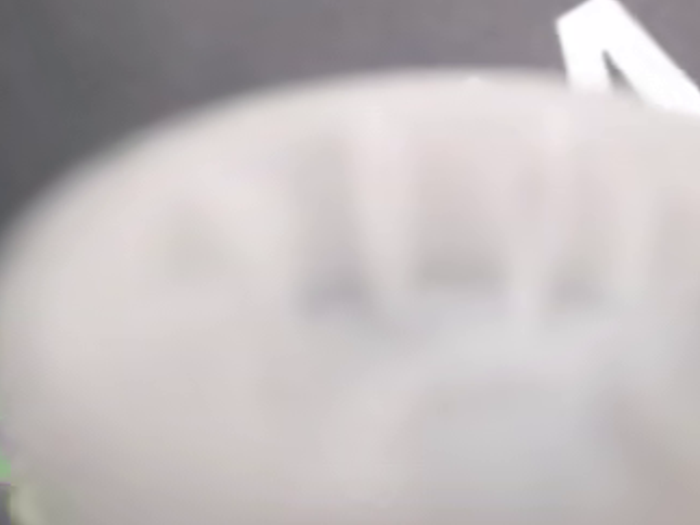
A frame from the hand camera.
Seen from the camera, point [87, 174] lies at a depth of 6 inches.
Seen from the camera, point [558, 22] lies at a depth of 5 inches.
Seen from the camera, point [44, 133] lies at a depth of 6 inches.
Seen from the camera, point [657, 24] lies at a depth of 5 inches.
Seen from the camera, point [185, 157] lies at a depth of 6 inches.
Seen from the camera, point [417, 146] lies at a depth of 5 inches.
